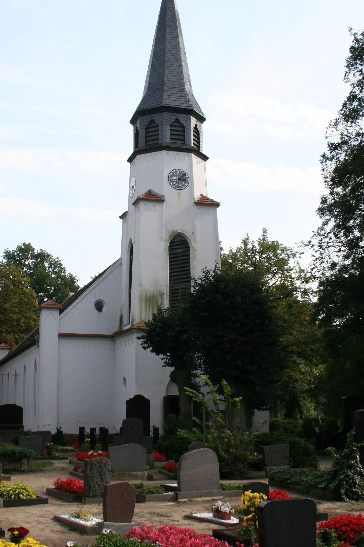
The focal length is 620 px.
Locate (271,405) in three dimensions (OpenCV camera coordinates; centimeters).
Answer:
(432, 639, 3051)

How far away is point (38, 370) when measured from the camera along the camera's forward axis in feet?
116

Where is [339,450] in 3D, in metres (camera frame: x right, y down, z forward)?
(5.93, 6.68, 23.99)

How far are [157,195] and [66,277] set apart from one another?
3283 cm

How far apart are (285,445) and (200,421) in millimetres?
6713

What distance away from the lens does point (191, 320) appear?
2533 centimetres

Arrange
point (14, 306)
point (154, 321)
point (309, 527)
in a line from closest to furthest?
point (309, 527) → point (154, 321) → point (14, 306)

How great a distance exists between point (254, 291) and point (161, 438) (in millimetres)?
6897

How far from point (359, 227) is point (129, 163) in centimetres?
1603

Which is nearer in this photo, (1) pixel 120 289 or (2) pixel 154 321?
(2) pixel 154 321

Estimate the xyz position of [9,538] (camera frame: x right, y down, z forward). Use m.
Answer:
(-2.39, 3.65, 8.66)

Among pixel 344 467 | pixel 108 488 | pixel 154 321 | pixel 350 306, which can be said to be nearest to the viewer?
pixel 108 488

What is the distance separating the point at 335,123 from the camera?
2580 centimetres

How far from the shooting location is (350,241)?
2457 centimetres

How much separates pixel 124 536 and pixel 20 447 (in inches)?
559

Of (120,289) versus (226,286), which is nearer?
(226,286)

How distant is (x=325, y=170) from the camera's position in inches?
1016

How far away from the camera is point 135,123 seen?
3585 cm

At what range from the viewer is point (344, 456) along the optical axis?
14.6m

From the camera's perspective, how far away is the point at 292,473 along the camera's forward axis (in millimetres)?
15612

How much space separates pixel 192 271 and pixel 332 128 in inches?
428

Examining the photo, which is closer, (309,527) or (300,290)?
(309,527)

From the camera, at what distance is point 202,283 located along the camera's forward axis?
25919mm
